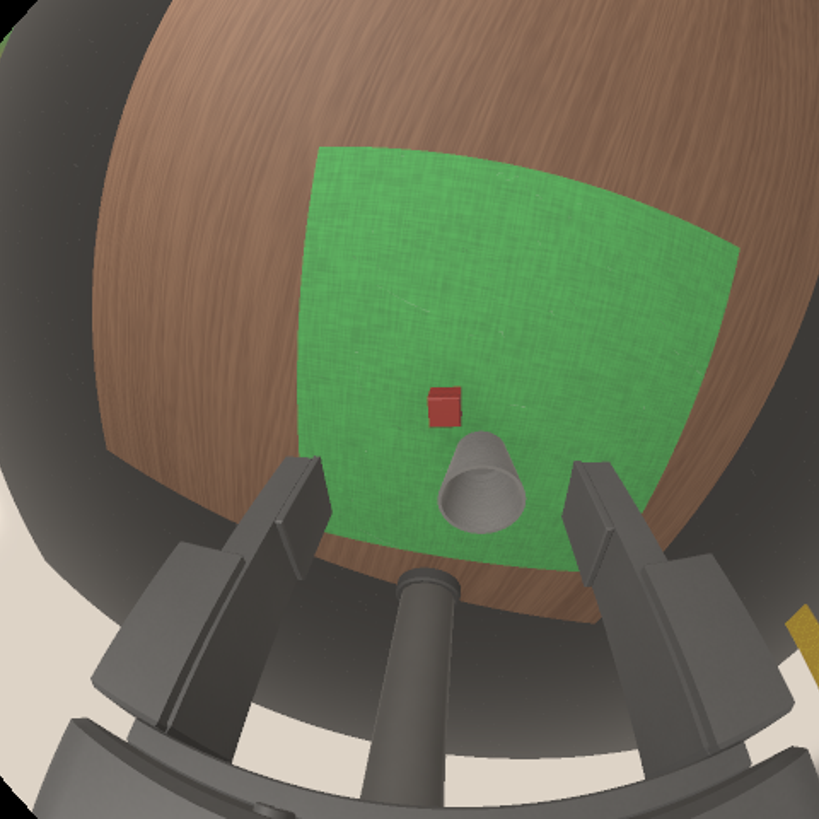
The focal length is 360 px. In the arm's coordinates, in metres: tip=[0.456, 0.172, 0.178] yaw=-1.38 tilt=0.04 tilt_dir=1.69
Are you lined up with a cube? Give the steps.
Cube: pixel (444, 406)
Where the gripper would land: (465, 332)
Error right in the picture ≈ -0.017 m
Error up in the picture ≈ -0.061 m
Picture right, in the arm's axes = (cos(yaw), sin(yaw)) = (cos(-1.38), sin(-1.38)) = (0.190, -0.982)
Picture up, in the arm's axes = (-sin(yaw), cos(yaw)) = (0.982, 0.190)
Move = error right × picture right + error up × picture up = -0.017 × (0.190, -0.982) + (-0.061) × (0.982, 0.190) = (-0.063, 0.005) m
New position = tip + move = (0.456, 0.172) + (-0.063, 0.005) = (0.393, 0.177) m
Length of the move = √((-0.063)² + 0.005²) = 0.063 m
Lined up (within 0.02 m)? 0.063 ≥ 0.02, so no
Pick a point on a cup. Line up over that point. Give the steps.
Cup: pixel (482, 488)
Where the gripper would land: (465, 332)
Error right in the picture ≈ 0.022 m
Error up in the picture ≈ -0.152 m
Picture right, in the arm's axes = (cos(yaw), sin(yaw)) = (cos(-1.38), sin(-1.38)) = (0.190, -0.982)
Picture up, in the arm's axes = (-sin(yaw), cos(yaw)) = (0.982, 0.190)
Move = error right × picture right + error up × picture up = 0.022 × (0.190, -0.982) + (-0.152) × (0.982, 0.190) = (-0.145, -0.050) m
New position = tip + move = (0.456, 0.172) + (-0.145, -0.050) = (0.311, 0.122) m
Length of the move = √((-0.145)² + (-0.050)²) = 0.153 m
Lined up to begin with (within 0.02 m)? 0.153 ≥ 0.02, so no
